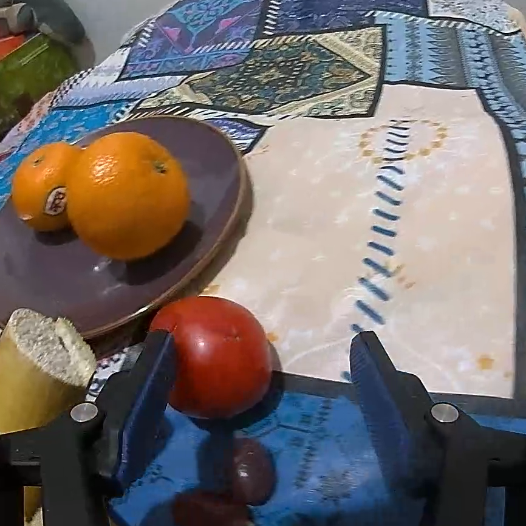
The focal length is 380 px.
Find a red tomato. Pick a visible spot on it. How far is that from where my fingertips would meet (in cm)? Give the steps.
Where the fingertips would meet: at (264, 354), depth ≈ 12.9 cm
Red tomato: at (223, 376), depth ≈ 12.0 cm
Ahead = object depth - fingertip depth = 12.0 - 12.9 = -0.9 cm
Right of the fingertips ≈ -1.4 cm
Down from the fingertips ≈ 0.5 cm
Distance = √(ahead² + right² + down²) = √((-0.9)² + (-1.4)² + 0.5²) = 1.7 cm
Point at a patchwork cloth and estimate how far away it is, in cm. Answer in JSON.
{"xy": [439, 198], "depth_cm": 16.5}
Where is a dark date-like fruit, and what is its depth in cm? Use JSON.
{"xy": [253, 472], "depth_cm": 11.5}
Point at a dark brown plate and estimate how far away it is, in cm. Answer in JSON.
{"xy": [54, 275], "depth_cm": 20.8}
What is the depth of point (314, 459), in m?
0.122
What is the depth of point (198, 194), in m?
0.224
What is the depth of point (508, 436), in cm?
6.3
